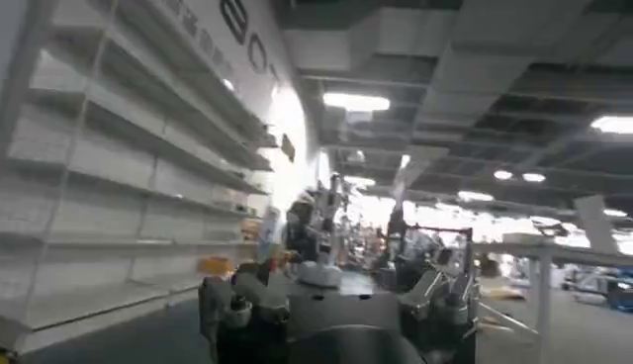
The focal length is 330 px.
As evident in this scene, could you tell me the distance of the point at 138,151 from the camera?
207.0 centimetres

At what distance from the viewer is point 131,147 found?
199.8 centimetres

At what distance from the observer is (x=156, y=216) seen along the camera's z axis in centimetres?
228.9

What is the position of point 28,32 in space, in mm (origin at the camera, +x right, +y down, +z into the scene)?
(-1270, -678, 1412)

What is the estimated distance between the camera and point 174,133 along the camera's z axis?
2437 millimetres

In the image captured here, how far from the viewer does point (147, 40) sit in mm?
2009

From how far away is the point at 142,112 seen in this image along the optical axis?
2073 millimetres

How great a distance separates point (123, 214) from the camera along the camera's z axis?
197.4cm

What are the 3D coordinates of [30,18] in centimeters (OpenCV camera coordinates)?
(-126.9, -74.2, 142.2)

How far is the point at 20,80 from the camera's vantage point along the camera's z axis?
53.87 inches

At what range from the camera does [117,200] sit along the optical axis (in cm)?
192.2

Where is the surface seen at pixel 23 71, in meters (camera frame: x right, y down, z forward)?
(-1.259, -0.494, 1.375)
